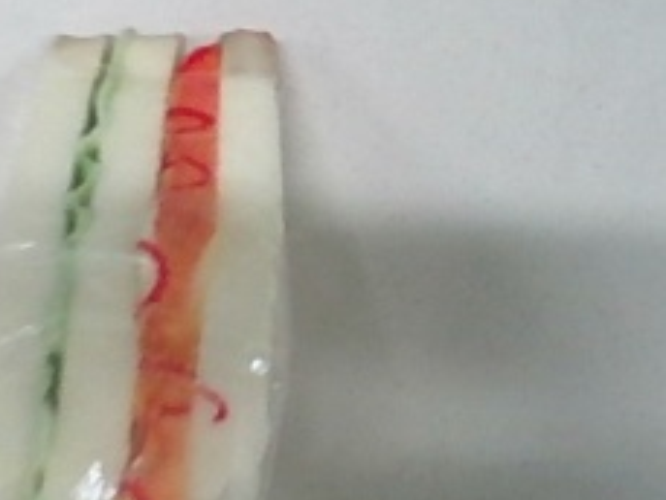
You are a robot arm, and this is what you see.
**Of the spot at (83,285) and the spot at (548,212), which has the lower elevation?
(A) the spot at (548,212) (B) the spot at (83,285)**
(A) the spot at (548,212)

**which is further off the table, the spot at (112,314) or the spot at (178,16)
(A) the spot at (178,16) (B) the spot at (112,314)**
(B) the spot at (112,314)

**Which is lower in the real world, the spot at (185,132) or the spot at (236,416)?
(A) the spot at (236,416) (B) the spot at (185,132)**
(B) the spot at (185,132)

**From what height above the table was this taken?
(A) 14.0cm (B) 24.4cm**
(B) 24.4cm

